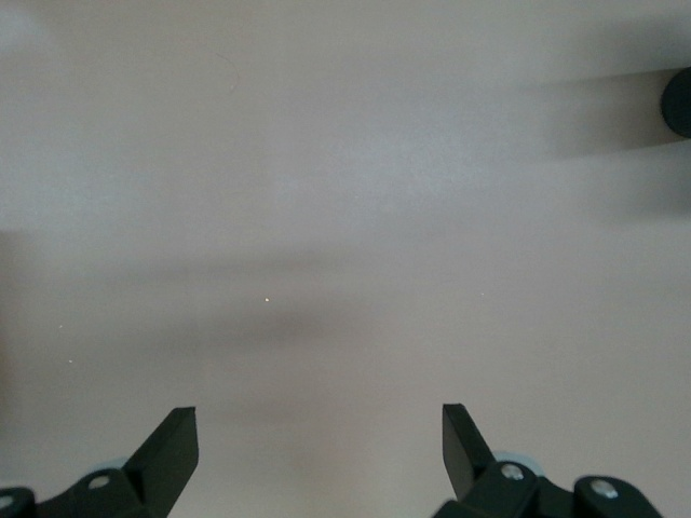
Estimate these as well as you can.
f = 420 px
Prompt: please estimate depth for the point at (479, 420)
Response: The depth is 0.627 m.

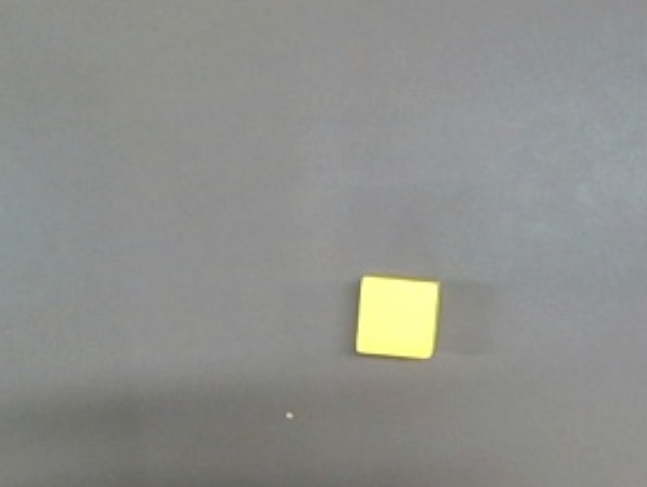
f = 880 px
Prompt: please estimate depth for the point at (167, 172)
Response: The depth is 0.640 m.

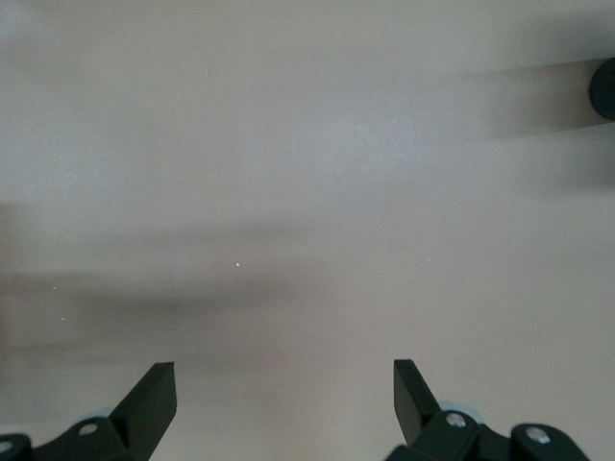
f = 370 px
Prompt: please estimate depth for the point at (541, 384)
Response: The depth is 0.629 m.

